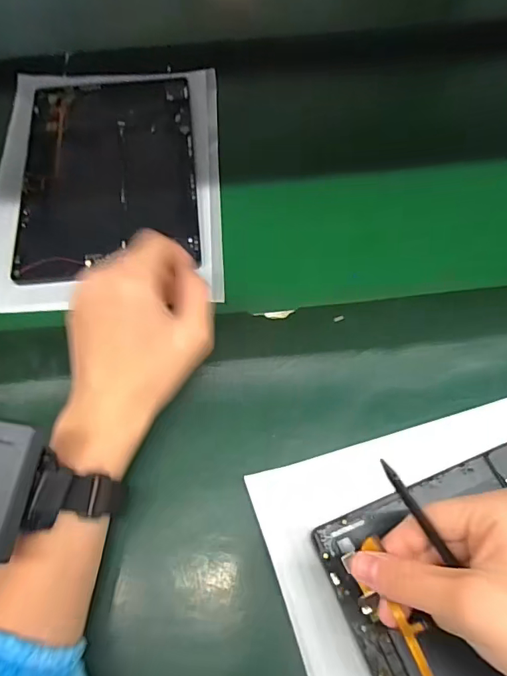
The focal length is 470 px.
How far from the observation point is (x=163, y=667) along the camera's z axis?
10.69 inches

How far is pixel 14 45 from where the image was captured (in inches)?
42.07

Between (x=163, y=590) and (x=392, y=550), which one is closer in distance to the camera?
(x=392, y=550)

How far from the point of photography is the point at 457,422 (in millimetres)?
333

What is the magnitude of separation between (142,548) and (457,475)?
8.34 inches

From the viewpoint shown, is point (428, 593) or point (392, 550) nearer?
point (428, 593)

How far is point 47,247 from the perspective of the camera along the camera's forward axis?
40.2cm

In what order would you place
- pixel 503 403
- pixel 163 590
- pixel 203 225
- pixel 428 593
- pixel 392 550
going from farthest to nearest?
1. pixel 203 225
2. pixel 503 403
3. pixel 163 590
4. pixel 392 550
5. pixel 428 593

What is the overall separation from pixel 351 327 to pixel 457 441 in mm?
110

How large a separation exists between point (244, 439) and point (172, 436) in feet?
0.169

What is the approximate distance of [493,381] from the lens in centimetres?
34.5

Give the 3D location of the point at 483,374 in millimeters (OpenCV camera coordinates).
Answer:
(167, 27, 347)

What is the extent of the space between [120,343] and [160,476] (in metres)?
0.093

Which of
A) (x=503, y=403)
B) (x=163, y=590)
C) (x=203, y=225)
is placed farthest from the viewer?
(x=203, y=225)

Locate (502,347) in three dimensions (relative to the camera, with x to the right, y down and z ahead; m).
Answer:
(0.185, 0.008, 0.355)

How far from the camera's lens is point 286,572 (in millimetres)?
278

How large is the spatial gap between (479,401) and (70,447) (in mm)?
280

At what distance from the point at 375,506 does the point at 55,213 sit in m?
0.356

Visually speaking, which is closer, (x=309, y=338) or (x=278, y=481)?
(x=278, y=481)

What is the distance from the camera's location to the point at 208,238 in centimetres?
40.7

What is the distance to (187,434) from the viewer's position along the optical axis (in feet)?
1.062

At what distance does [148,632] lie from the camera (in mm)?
276

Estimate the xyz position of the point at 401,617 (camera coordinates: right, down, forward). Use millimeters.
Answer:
(77, 145, 238)
